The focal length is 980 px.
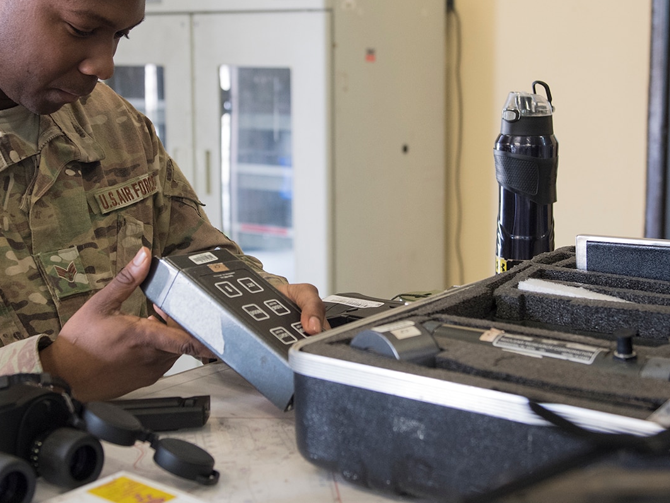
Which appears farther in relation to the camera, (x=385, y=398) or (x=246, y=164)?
(x=246, y=164)

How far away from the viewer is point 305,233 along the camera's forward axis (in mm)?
3308

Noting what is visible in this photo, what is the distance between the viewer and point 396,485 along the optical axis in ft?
2.75

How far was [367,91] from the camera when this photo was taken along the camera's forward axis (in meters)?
3.30

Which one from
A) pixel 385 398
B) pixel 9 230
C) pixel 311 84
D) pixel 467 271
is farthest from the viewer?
pixel 467 271

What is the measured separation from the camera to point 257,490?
2.92 feet

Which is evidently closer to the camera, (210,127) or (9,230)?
(9,230)

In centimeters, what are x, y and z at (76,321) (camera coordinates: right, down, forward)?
(-29, 8, 111)

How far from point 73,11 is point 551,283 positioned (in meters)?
0.69

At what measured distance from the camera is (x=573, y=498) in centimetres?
49

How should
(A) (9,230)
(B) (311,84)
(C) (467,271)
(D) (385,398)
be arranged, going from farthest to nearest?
(C) (467,271)
(B) (311,84)
(A) (9,230)
(D) (385,398)

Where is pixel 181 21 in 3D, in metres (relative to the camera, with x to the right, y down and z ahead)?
(-0.54, -0.82, 3.42)

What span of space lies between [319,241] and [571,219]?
910mm

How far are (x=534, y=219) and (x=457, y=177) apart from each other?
2.34 metres

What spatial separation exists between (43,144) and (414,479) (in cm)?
84

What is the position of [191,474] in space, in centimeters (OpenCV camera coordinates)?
(-13, 20, 89)

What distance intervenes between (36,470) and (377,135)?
2601 millimetres

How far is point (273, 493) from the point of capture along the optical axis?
2.90 ft

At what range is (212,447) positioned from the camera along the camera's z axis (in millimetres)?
996

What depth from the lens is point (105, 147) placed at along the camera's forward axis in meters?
1.55

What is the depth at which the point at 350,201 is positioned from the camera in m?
3.33

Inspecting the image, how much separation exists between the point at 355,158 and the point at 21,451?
2507mm
